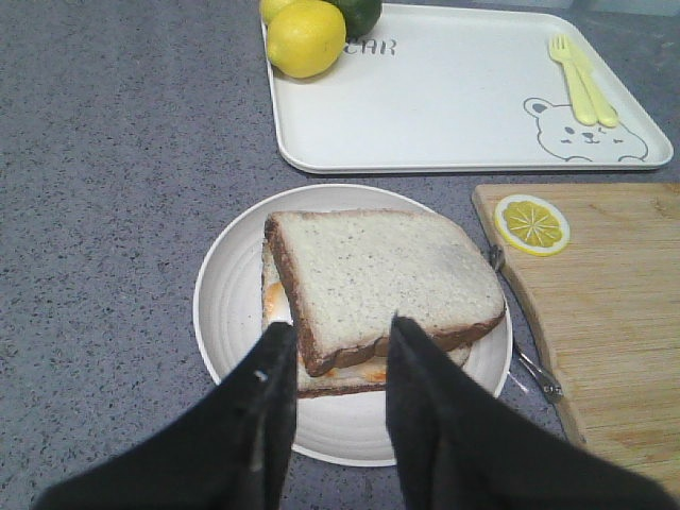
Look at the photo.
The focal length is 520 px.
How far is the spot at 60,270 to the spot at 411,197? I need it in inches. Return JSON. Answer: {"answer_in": 10.3}
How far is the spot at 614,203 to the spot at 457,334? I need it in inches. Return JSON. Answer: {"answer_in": 8.8}
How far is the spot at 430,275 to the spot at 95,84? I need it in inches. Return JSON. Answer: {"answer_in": 13.4}
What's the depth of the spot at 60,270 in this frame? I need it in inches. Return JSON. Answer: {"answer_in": 13.3}
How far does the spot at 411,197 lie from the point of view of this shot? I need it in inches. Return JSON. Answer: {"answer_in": 16.9}
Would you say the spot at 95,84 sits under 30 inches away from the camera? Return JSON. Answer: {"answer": true}
